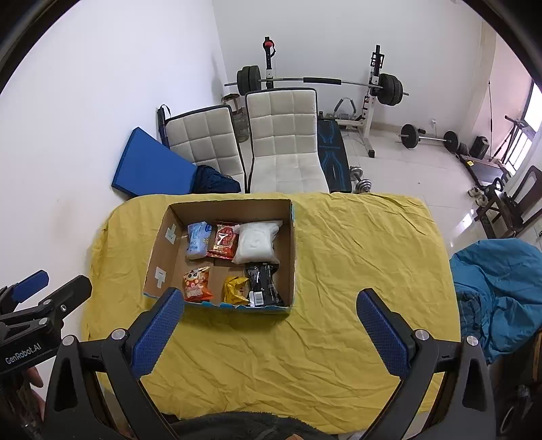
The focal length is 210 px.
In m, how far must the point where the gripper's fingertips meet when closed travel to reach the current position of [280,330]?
0.366

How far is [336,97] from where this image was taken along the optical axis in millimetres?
1814

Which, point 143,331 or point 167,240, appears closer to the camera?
point 143,331

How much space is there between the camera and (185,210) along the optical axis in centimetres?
54.3

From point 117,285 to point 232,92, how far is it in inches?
84.27

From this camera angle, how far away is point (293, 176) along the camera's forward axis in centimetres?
113.9

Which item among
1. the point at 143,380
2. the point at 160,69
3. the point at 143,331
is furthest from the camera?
the point at 160,69

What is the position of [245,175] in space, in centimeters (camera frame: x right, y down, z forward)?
(-13.7, -31.7, 118.3)

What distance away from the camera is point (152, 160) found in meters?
0.804

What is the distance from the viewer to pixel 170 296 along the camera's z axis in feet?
0.315

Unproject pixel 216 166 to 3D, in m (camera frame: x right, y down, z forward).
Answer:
(-0.300, -0.367, 1.140)

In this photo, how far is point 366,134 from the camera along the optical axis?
1.915m

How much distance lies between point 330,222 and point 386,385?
18.68 inches

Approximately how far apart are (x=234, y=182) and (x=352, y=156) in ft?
4.423

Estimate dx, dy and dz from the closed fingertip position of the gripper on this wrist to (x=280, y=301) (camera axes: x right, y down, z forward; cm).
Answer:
(2.6, 12.6, 32.5)

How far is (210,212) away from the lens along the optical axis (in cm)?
54.3

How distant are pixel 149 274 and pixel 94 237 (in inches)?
15.50

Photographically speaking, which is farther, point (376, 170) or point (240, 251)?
point (376, 170)

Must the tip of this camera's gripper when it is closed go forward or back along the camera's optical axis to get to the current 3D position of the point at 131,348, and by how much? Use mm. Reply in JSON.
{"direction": "back", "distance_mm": 70}

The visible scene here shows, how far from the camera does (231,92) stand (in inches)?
73.66

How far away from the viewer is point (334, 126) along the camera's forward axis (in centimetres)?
177.5

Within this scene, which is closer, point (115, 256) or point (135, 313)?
point (135, 313)

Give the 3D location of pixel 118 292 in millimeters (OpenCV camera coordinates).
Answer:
(-466, 194, 502)

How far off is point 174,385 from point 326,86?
245.2cm

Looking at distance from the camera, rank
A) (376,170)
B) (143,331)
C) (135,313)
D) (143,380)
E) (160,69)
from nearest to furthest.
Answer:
(143,331) < (143,380) < (135,313) < (160,69) < (376,170)

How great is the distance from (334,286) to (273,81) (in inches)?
73.69

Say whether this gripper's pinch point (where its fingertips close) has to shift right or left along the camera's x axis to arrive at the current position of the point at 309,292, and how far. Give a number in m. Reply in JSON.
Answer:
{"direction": "right", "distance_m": 0.098}
